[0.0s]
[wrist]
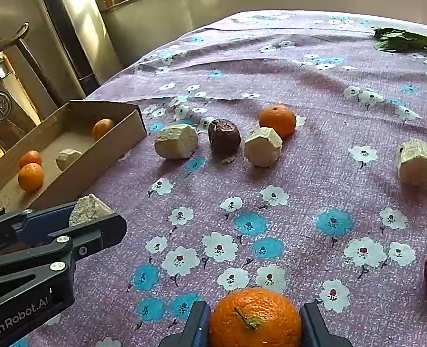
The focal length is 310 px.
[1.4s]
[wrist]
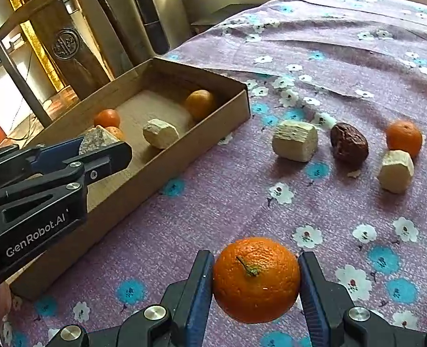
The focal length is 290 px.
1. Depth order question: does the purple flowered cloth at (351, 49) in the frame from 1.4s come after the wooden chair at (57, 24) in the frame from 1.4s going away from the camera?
No.
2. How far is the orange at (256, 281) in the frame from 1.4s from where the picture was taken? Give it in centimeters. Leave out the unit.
9.8
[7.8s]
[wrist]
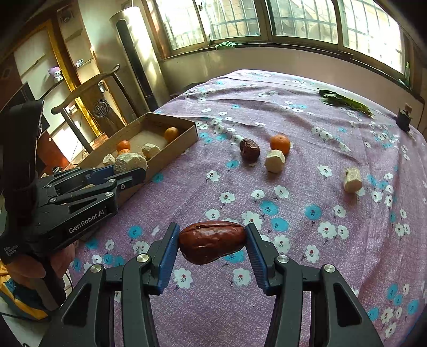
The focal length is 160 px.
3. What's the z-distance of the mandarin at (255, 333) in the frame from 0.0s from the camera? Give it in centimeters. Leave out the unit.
9.1
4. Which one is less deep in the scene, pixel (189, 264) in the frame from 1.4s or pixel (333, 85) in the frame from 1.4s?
pixel (189, 264) in the frame from 1.4s
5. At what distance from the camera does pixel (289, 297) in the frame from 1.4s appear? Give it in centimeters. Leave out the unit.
9.8
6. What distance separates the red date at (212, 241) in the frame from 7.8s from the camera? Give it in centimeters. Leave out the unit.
10.1
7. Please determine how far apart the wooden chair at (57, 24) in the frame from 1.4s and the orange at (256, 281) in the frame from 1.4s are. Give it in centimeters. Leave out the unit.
92.8
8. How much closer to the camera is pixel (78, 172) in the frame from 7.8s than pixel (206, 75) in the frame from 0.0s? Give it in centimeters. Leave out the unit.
31.0
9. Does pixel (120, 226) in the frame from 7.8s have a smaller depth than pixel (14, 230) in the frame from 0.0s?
No.
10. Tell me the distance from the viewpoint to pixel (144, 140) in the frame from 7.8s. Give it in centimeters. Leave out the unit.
36.9
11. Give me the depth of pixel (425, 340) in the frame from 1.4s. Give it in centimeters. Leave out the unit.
5.2
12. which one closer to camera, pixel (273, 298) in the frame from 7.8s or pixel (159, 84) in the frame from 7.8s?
pixel (273, 298) in the frame from 7.8s
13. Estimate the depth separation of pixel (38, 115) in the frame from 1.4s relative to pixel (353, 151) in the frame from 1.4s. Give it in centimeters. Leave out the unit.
52.0
